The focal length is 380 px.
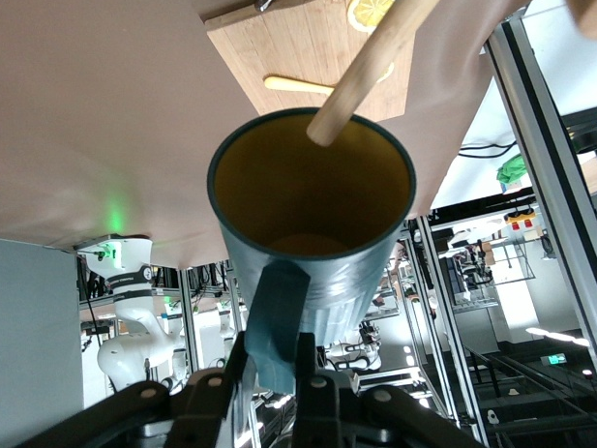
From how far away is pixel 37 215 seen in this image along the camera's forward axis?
0.844 m

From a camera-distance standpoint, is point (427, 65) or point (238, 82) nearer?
point (238, 82)

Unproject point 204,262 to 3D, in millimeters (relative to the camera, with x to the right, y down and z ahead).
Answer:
(-443, 182, 1769)

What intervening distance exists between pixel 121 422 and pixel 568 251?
1.628 feet

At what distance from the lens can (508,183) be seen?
1219mm

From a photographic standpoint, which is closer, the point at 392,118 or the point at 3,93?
the point at 3,93

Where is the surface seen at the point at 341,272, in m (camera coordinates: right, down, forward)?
(0.015, 0.017, 0.134)

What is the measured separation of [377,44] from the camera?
4.12 inches

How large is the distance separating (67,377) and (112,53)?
1791mm

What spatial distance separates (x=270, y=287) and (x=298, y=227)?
0.094m

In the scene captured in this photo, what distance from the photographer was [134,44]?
1.384 ft

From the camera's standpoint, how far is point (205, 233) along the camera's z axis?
4.149ft

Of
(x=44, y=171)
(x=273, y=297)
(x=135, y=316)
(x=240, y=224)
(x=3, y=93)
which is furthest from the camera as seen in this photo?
(x=135, y=316)

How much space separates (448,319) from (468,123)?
103.2 centimetres

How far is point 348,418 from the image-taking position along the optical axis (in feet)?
0.356

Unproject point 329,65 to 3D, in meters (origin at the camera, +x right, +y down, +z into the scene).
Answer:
(0.042, -0.214, 0.504)

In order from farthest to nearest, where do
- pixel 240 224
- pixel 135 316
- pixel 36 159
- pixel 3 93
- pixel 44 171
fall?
pixel 135 316 → pixel 44 171 → pixel 36 159 → pixel 3 93 → pixel 240 224

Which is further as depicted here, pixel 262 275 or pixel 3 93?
pixel 3 93

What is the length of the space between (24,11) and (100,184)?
433 mm

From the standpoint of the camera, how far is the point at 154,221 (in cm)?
104.0

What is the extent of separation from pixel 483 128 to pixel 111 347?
1112 millimetres

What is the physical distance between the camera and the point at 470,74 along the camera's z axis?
24.10 inches

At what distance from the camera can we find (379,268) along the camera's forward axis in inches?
5.87
